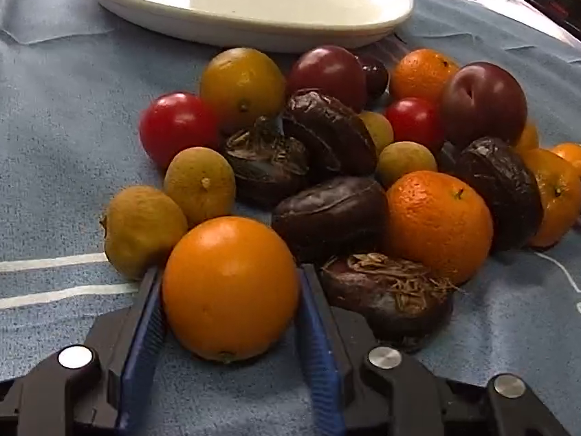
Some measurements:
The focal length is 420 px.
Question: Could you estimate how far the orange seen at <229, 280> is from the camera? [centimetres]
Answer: about 9.9 cm

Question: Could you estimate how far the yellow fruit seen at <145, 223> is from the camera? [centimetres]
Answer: about 11.8 cm

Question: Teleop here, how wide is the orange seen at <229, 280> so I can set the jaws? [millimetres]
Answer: about 35 mm

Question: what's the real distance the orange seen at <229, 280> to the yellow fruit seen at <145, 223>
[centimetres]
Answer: about 3.3 cm

